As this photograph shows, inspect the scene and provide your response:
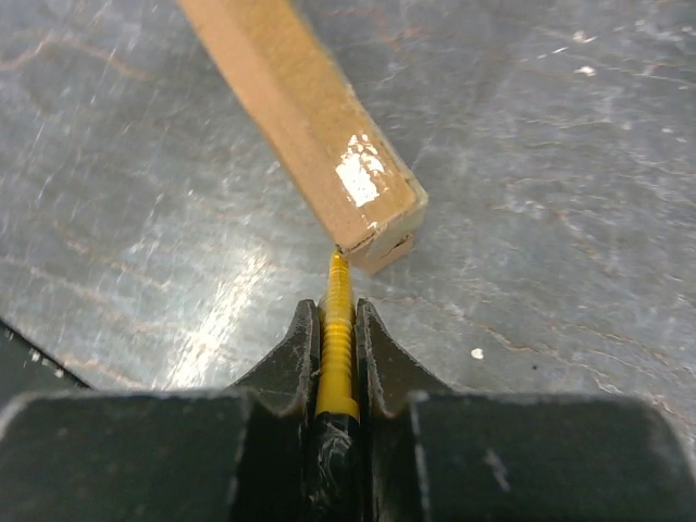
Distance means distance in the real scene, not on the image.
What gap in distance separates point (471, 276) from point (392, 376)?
0.634ft

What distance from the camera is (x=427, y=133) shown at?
279mm

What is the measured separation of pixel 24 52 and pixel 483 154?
1.065 feet

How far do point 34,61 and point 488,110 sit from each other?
0.315 meters

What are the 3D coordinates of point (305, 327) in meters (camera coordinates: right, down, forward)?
(-0.011, 0.018, 0.117)

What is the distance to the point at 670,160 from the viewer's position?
27.3cm

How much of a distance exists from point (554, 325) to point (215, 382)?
0.210m

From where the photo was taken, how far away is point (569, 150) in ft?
0.903

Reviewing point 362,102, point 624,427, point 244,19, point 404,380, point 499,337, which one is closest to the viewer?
point 624,427

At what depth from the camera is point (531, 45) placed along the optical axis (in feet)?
0.939

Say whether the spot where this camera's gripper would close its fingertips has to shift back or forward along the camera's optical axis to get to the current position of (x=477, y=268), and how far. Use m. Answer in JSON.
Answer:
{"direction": "forward", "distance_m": 0.116}

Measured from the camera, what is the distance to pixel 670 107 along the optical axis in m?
0.278

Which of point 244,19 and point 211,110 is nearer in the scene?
point 244,19

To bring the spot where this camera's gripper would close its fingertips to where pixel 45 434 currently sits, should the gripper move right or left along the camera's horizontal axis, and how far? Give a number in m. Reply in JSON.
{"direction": "left", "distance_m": 0.021}

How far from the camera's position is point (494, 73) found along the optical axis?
0.932 feet

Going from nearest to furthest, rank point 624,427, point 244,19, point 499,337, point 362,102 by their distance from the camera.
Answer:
point 624,427
point 244,19
point 499,337
point 362,102

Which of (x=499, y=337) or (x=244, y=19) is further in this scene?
(x=499, y=337)

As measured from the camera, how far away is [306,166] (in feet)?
0.485

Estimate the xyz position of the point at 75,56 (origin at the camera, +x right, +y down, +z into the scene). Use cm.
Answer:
(-18.9, -14.4, 29.4)

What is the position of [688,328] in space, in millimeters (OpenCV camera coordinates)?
(210, 41, 257)

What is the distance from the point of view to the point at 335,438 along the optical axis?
3.17 inches

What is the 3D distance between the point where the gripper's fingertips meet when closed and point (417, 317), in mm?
123

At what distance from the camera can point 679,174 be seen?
0.890 ft

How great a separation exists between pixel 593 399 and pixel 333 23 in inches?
12.33

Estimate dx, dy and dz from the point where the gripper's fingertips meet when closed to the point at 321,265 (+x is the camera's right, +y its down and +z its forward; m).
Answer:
(-0.013, -0.016, 0.119)

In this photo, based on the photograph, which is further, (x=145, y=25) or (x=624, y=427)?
(x=145, y=25)
